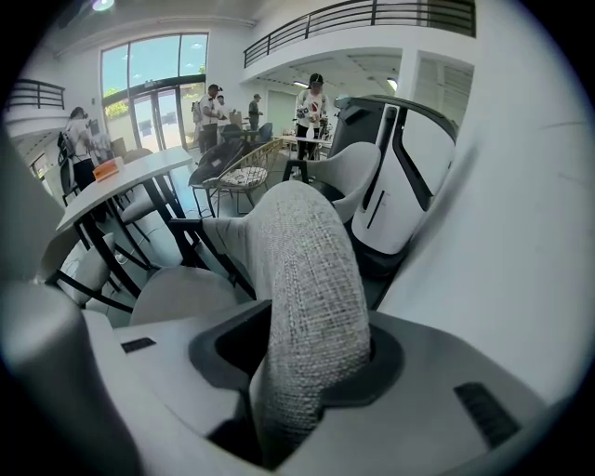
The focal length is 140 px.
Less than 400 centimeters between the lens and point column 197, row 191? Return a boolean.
true
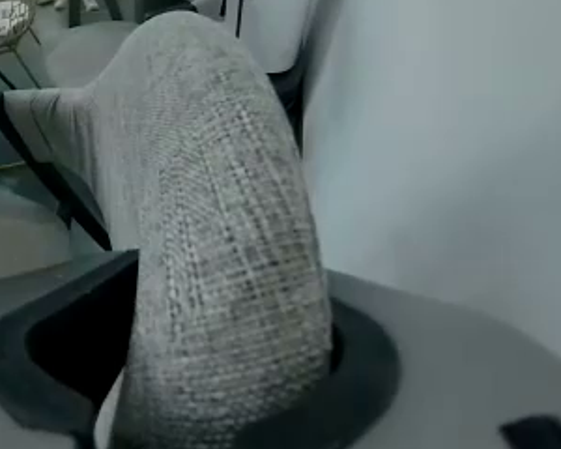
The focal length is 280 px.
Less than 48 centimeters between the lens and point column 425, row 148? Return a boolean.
true
